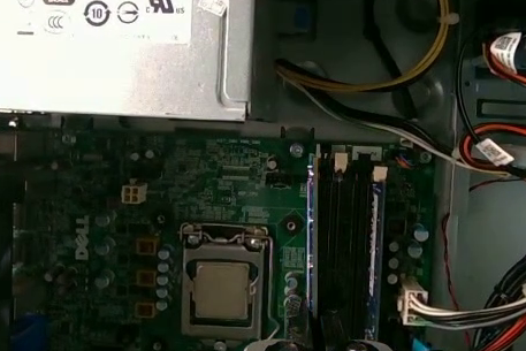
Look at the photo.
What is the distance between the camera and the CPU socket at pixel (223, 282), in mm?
around 257 mm
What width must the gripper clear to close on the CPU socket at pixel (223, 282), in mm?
around 47 mm
